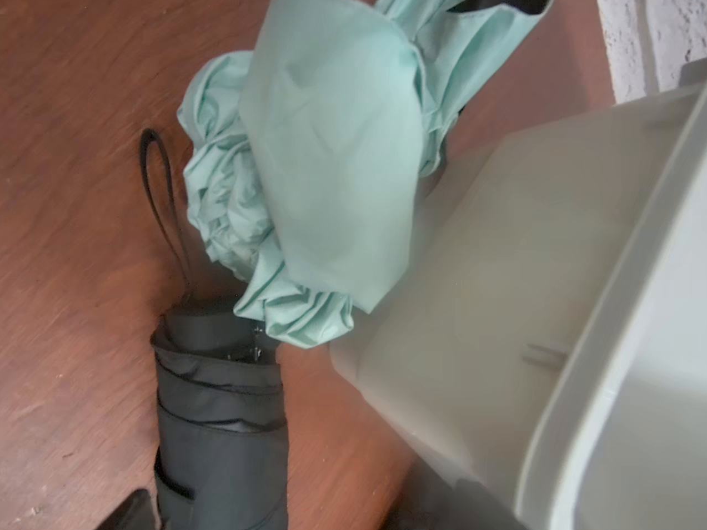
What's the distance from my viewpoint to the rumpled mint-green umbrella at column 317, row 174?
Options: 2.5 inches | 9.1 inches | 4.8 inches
4.8 inches
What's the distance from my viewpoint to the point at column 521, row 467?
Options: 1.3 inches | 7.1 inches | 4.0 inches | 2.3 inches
4.0 inches
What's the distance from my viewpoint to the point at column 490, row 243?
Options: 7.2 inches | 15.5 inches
7.2 inches
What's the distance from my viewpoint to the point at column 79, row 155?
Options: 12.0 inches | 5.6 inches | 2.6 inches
5.6 inches
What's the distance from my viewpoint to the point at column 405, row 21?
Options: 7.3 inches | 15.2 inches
7.3 inches
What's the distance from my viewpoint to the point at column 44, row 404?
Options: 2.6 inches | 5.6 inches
5.6 inches
